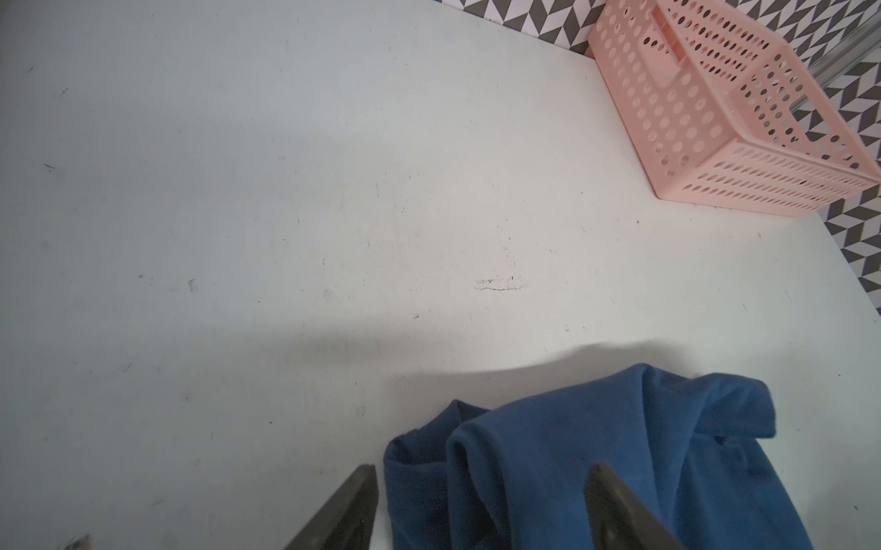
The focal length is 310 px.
Going 0.4 meters along the direction the fingers point: short of the pink perforated basket @ (705, 124) still? Answer: no
Which side of the fingers is the pink perforated basket @ (705, 124) on, and how far over in meters? Answer: 0.22 right
Gripper vs the pink perforated basket @ (705, 124) in the camera picture: move up or move down to point straight at it? Answer: up
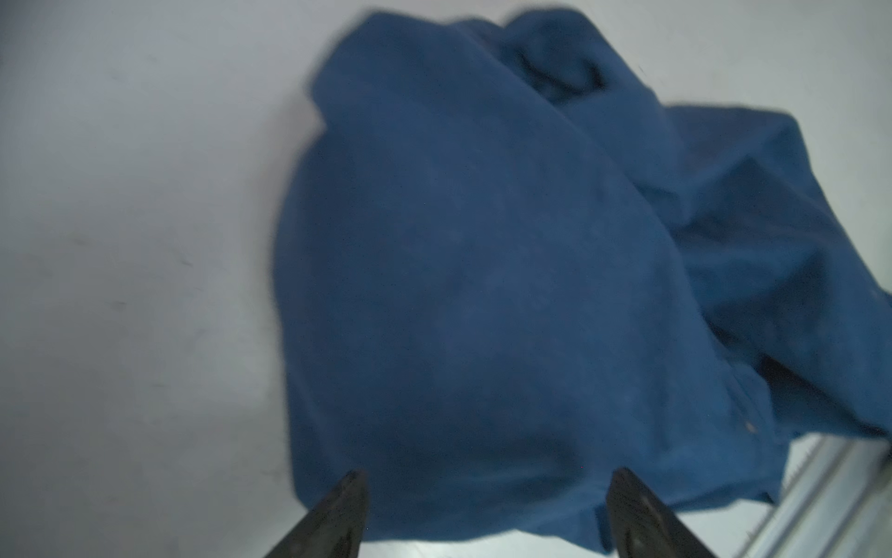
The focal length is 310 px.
Going 0.07 meters along the direction the fingers point: short of the cloth @ (482, 270) still? Answer: no
Gripper vs the cloth @ (482, 270) in the camera picture: move up or move down to point straight at it? Answer: up
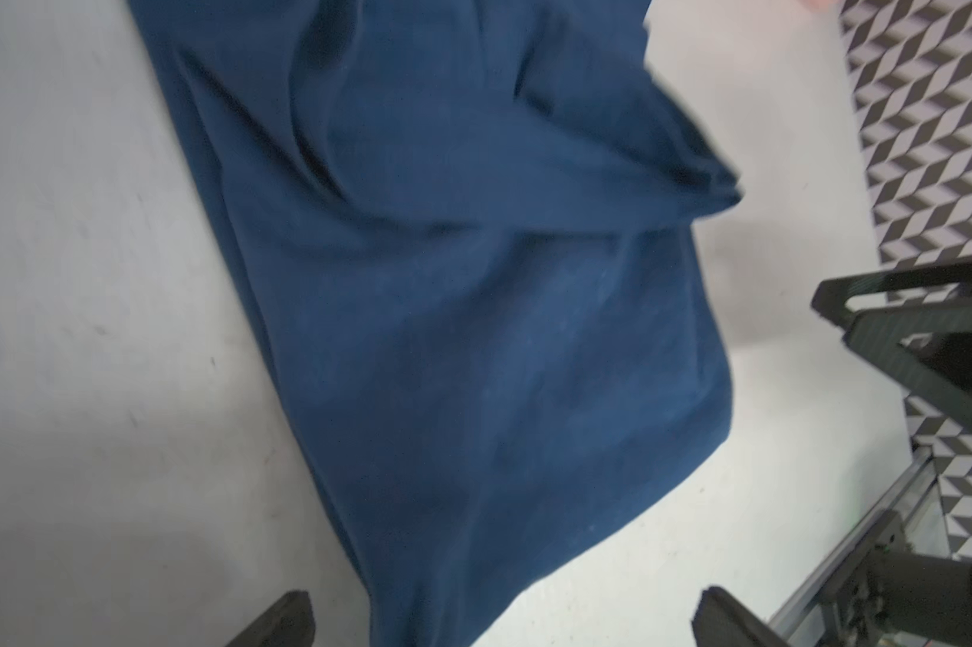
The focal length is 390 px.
Going 0.03 meters along the direction the fingers point: short of the navy blue t-shirt @ (466, 337) still? Answer: yes
Gripper vs the navy blue t-shirt @ (466, 337) in the camera picture: move up or move down to point straight at it? Answer: up
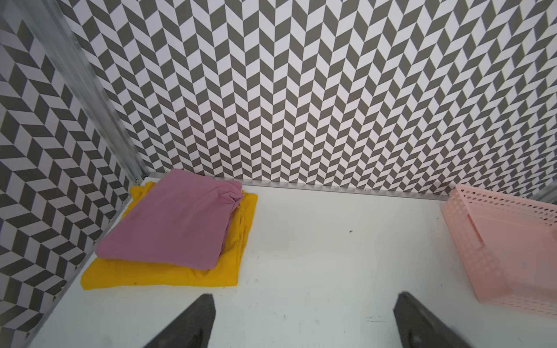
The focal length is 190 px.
Going 0.093 meters along the direction the fingers point: short of the mauve t-shirt @ (172, 219) still? Answer: yes
